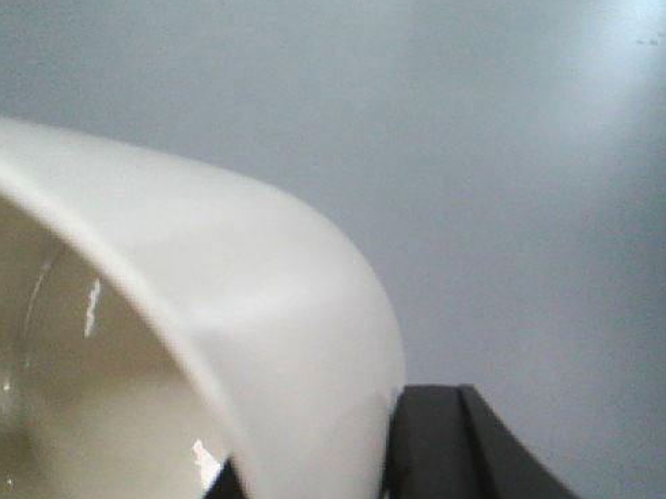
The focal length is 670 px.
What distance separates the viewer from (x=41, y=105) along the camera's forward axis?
164.0 cm

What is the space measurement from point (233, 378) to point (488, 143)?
1507 millimetres

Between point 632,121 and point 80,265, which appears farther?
point 632,121

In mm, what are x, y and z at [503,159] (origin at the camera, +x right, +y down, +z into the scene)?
(380, -200, 1480)

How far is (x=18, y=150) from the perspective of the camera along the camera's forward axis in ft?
0.288

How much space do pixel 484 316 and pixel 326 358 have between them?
1.194 m

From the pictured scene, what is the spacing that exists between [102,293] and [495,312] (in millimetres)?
1160

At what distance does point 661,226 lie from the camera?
1.353 meters

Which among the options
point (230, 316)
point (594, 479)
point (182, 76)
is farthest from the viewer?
point (182, 76)

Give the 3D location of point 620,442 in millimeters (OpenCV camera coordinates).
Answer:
(474, 318, 1095)

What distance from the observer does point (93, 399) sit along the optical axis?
0.164 metres

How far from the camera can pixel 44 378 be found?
16.5cm

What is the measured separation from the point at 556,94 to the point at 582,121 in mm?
103

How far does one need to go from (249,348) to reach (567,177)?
4.821 feet

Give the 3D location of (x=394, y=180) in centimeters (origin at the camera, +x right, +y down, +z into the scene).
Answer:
(13.6, -15.1, 145.6)

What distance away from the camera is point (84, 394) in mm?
164

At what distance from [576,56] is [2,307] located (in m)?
1.748

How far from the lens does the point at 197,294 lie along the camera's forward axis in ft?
0.254

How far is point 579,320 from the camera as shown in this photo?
4.042 ft

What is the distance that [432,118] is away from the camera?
5.143 ft

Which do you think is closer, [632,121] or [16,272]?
[16,272]

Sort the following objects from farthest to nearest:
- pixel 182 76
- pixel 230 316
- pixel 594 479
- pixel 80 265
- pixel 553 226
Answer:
pixel 182 76
pixel 553 226
pixel 594 479
pixel 80 265
pixel 230 316

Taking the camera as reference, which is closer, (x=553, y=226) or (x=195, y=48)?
(x=553, y=226)
